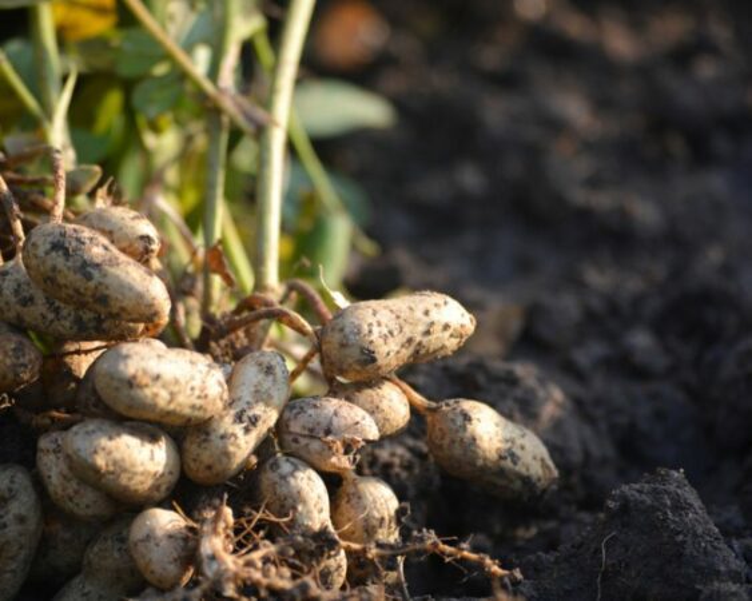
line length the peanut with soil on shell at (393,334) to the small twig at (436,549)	0.045 meters.
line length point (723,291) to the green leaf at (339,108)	0.152 meters.
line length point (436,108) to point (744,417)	0.230 meters.
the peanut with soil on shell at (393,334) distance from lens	0.380 meters.
